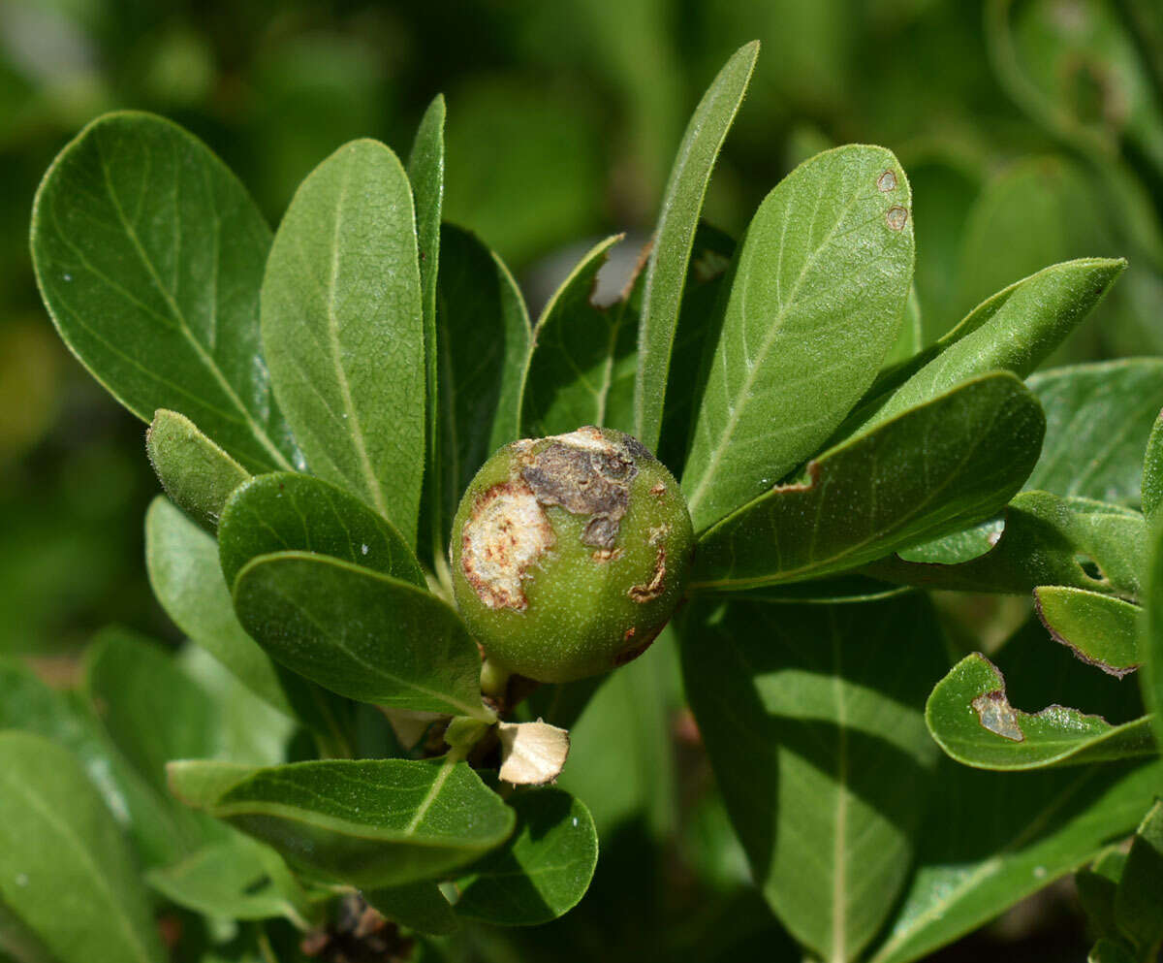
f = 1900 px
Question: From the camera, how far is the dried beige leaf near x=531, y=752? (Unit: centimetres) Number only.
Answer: 18.2

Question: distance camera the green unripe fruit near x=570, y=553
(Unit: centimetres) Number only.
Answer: 17.0

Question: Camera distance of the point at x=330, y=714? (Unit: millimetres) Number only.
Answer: 211

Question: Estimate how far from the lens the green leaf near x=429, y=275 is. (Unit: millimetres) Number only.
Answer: 180

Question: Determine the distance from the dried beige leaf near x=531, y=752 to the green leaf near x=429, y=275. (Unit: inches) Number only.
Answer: 1.8

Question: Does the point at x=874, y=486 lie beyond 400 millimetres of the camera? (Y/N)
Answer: N

